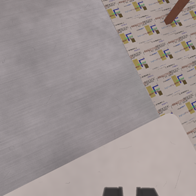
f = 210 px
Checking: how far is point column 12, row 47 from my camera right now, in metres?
0.307 metres.
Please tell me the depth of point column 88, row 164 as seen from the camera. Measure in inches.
11.0 inches.
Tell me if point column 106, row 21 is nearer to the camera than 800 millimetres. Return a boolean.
True
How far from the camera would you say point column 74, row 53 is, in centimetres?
31.8 centimetres.
